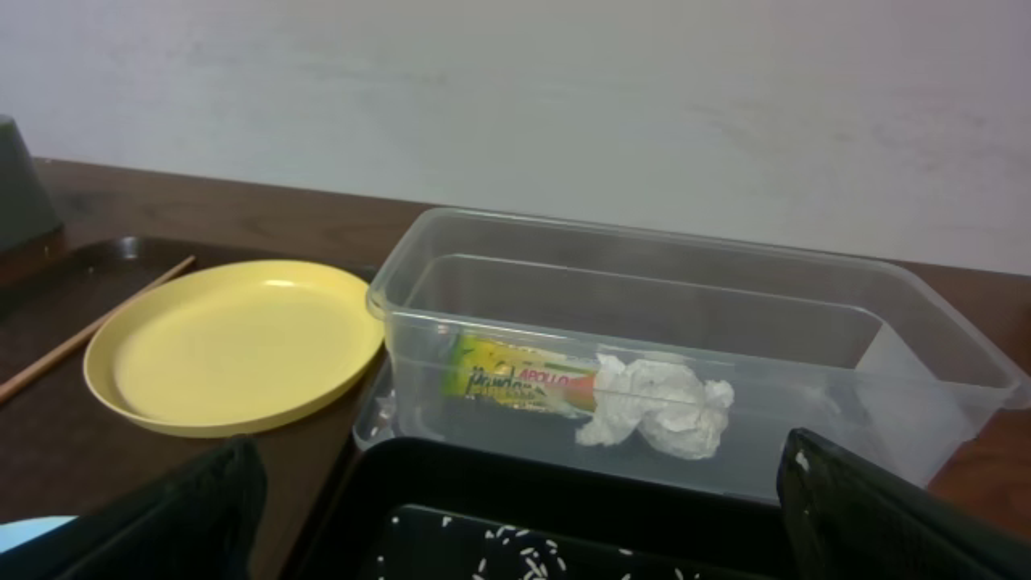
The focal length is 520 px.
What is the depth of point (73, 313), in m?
0.38
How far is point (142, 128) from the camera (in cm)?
62.1
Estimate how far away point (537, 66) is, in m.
0.54
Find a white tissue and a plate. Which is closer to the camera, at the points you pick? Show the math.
White tissue: at (653, 400), depth ≈ 26.0 cm
Plate: at (245, 343), depth ≈ 36.7 cm
Depths: 26.0 < 36.7
Answer: white tissue
